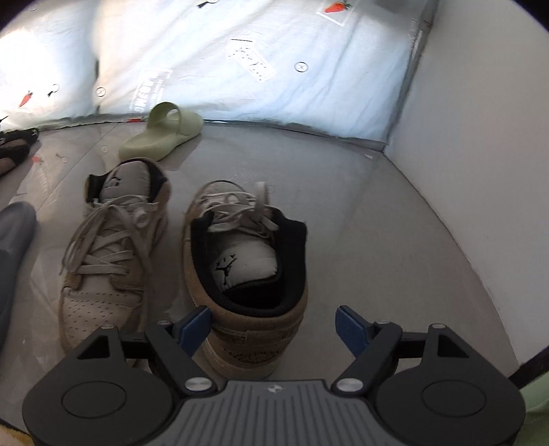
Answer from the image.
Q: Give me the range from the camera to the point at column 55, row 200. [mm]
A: 309
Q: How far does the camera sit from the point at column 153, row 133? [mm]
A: 453
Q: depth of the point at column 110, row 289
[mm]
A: 180
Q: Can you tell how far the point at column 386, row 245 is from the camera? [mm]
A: 410
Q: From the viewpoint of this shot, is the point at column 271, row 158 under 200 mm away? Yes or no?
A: No
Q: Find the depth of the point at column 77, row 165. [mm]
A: 386
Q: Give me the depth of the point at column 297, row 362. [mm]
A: 239
